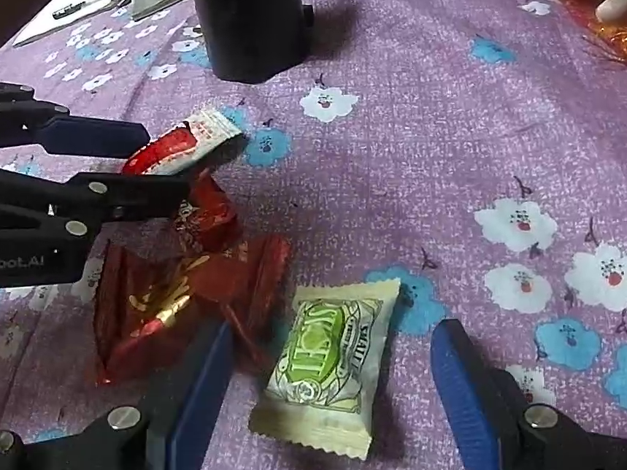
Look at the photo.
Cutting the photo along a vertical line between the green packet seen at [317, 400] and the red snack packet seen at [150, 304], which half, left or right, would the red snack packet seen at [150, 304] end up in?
left

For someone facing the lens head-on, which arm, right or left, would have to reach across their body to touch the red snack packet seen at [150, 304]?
left

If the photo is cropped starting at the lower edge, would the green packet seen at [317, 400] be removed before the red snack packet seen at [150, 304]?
yes

